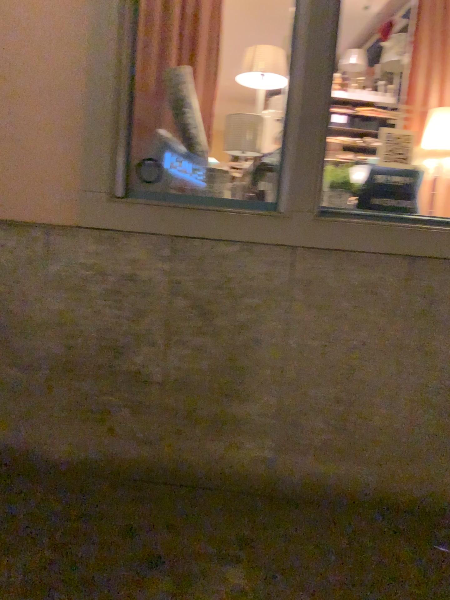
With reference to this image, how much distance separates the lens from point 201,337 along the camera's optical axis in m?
2.52

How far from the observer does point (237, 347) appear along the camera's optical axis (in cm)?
253

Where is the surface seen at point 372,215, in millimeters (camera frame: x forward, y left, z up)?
(2609, -777, 407)

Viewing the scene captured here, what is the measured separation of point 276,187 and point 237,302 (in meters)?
0.69

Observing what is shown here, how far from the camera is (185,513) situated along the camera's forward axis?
2324 millimetres

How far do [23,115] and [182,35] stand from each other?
1.07 metres

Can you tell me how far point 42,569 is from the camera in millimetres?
1844

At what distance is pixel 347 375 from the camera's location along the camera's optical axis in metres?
2.58

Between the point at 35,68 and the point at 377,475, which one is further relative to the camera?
the point at 377,475

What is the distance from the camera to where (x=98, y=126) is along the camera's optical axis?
2418 mm

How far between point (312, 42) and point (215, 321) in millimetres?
1435

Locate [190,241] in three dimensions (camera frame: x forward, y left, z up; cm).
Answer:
(249, 17, 26)

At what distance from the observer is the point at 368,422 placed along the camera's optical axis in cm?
261

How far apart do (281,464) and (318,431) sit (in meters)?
0.26

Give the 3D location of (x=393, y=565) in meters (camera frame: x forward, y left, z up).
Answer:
(2.20, -0.75, -1.20)

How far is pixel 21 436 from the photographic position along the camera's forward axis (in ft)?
8.23

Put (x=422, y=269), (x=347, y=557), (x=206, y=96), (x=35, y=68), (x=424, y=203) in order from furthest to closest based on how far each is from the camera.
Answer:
1. (x=206, y=96)
2. (x=424, y=203)
3. (x=422, y=269)
4. (x=35, y=68)
5. (x=347, y=557)

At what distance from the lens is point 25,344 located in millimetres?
2471

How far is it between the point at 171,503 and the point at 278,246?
1356mm

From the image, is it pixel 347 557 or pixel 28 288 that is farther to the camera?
pixel 28 288

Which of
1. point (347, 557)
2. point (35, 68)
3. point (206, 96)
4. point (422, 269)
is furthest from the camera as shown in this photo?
point (206, 96)

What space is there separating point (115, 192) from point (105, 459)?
1.35m

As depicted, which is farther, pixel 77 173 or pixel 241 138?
pixel 241 138
